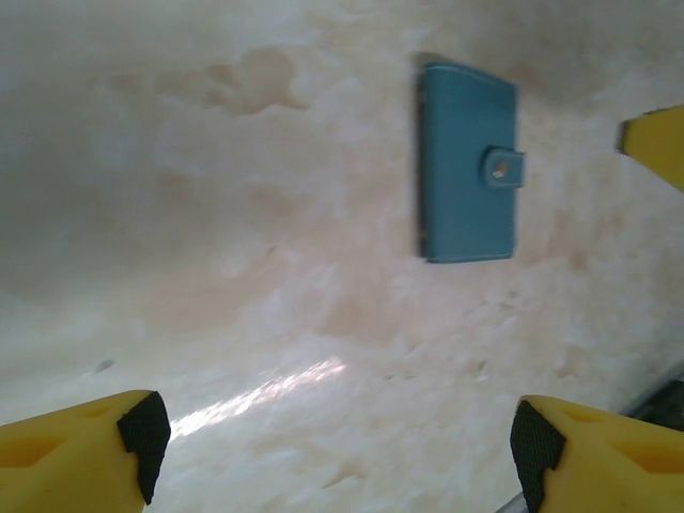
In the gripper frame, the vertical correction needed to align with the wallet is 1.2 centimeters up.
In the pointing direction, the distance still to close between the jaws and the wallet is 15.8 centimeters.
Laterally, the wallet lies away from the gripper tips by 7.2 centimeters right.
